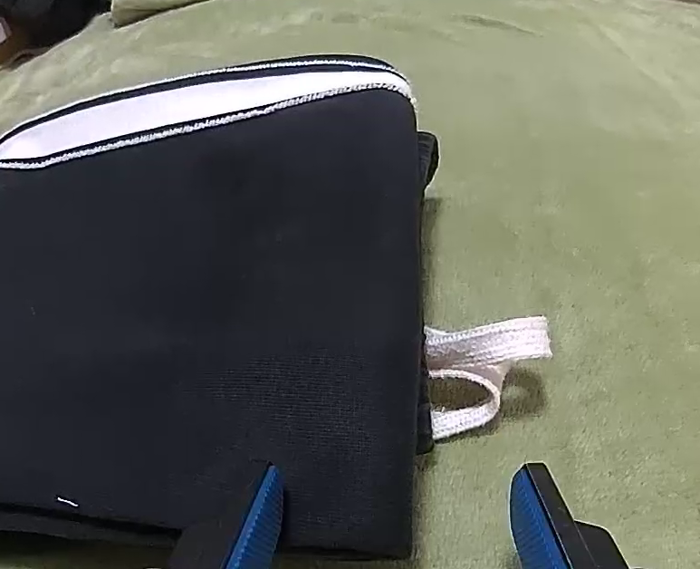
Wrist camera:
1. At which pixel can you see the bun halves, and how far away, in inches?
I can't find the bun halves in this picture.
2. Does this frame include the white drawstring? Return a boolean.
True
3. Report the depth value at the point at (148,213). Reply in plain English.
Estimated at 8.4in.
